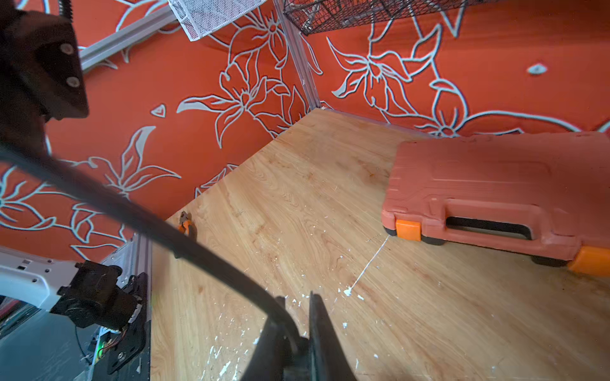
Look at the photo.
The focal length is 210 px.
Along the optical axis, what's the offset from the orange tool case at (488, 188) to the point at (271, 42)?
41.4 centimeters

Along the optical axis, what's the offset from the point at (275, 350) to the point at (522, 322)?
17.9 centimeters

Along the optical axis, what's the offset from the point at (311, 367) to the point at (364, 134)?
53.0 centimeters

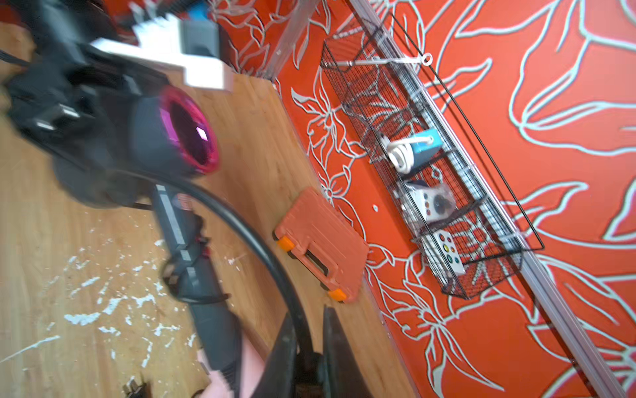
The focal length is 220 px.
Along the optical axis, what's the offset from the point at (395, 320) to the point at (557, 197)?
-24.0 centimeters

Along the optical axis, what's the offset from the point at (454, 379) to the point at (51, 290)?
-24.6 centimeters

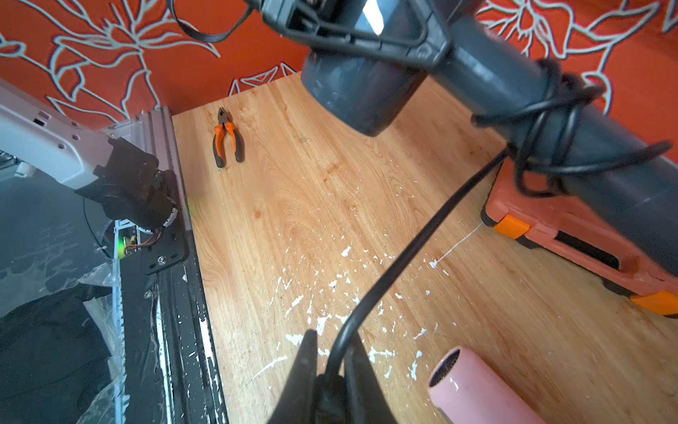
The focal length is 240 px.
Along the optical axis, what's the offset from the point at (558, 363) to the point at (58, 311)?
5.9 centimeters

